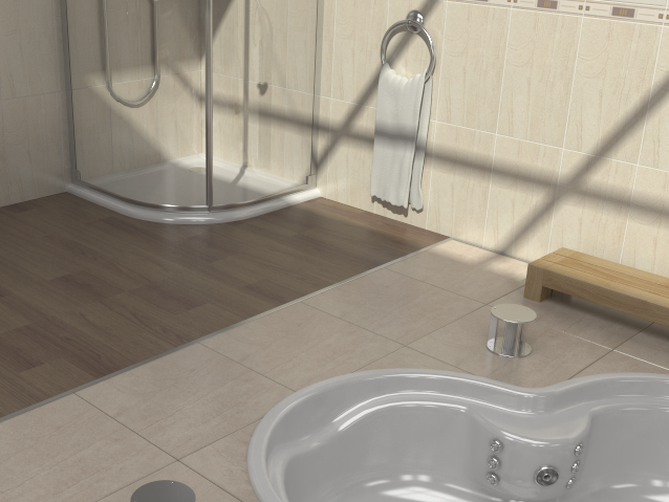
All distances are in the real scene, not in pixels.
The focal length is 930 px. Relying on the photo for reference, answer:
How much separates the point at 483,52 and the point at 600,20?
0.51m

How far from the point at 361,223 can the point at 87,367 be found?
1.75 m

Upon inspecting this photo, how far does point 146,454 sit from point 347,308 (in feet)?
3.80

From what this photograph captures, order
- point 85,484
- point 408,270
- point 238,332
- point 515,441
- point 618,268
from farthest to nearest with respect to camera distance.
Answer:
point 408,270 > point 618,268 > point 238,332 > point 515,441 > point 85,484

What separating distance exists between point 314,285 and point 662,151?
1.36 m

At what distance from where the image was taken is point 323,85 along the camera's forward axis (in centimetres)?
449

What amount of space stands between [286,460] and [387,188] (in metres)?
1.92

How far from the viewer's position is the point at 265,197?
4.42m

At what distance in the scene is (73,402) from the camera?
8.89ft

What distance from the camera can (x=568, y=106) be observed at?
369 centimetres

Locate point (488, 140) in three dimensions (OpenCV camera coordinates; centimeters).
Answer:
(64, -46, 396)

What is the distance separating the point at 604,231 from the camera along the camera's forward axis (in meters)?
3.71

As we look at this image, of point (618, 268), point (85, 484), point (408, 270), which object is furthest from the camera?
point (408, 270)

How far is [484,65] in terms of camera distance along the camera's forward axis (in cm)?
388

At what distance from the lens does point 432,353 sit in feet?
10.3

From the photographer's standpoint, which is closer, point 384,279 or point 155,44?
point 384,279

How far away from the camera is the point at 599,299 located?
341 cm

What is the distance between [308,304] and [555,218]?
1106 millimetres

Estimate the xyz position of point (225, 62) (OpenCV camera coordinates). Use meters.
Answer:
(-0.47, -0.82, 4.04)

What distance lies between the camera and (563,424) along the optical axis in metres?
2.85

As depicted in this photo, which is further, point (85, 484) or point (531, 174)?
point (531, 174)

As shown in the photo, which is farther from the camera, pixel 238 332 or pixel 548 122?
pixel 548 122

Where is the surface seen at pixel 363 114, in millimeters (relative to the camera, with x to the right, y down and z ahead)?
(131, -633, 4370)
